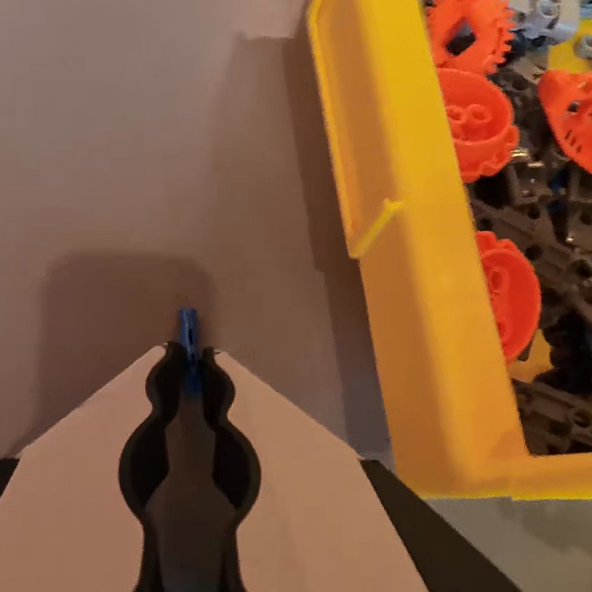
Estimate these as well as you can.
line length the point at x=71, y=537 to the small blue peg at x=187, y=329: 8 cm.
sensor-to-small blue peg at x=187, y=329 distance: 15 cm.
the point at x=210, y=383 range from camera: 12 cm.
